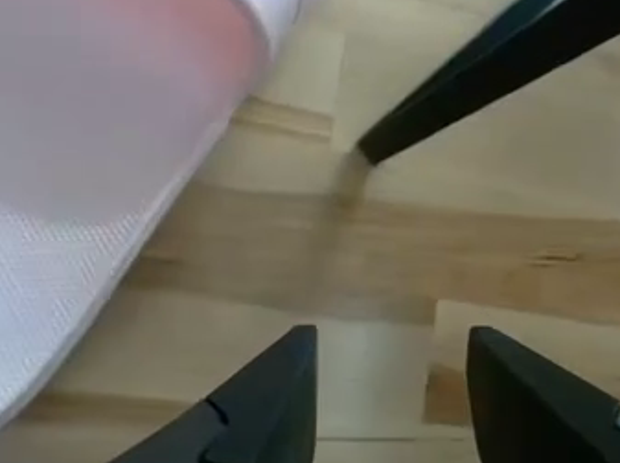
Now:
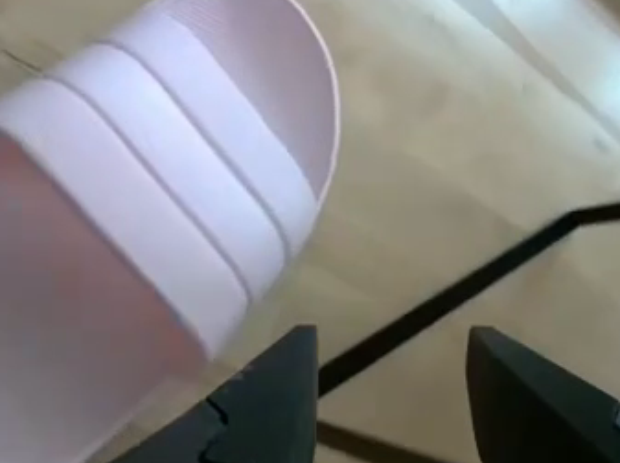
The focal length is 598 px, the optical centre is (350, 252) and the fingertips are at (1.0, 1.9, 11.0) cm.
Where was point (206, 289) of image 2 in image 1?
out of view
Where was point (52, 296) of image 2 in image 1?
[73, 23]
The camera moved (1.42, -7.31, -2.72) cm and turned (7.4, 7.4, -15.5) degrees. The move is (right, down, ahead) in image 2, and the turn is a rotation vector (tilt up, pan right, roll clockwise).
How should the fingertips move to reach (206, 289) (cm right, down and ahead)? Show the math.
In image 1: out of view, so can't triangulate
Depth by eye ≈ 17.2 cm
Right of the camera = (x − centre x) × depth / focal length = (206 − 350) × 17.2 / 598 = -4.1 cm
Down from the camera = (y − centre y) × depth / focal length = (289 − 252) × 17.2 / 598 = 1.1 cm
From the fingertips = (right, down, depth) − fingertips = (-4.1, 1.1, 17.2) − (1.0, 1.9, 11.0) = (-5.1, -0.8, 6.2) cm
Is that point where the fingertips would close? no
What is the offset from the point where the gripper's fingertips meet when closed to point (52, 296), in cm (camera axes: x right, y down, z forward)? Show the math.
In image 1: (73, 23)
Lens distortion: small
Without the rotation = (73, 23) rotated by (-7.4, -7.4, 15.5) degrees = (55, 20)
Shift in y = 20 − 296 = -276 px
Pixels from centre = 20 − 252 = -232 px
Depth = (focal length × move down − pixels from centre × move ahead) / shift = (598 × (-7.31) − (-232) × (-2.72)) / (-276) = (-4371.38 − 631.04) / (-276) = -5002.42 / (-276) = 18.1 cm
Right of the camera = (x − centre x) × depth / focal length = (52 − 350) × 18.1 / 598 = -9.0 cm
Down from the camera = (y − centre y) × depth / focal length = (296 − 252) × 18.1 / 598 = 1.3 cm
From the fingertips = (right, down, depth) − fingertips = (-9.0, 1.3, 18.1) − (1.0, 1.9, 11.0) = (-10.0, -0.6, 7.1) cm
Is that point where the fingertips would close? no
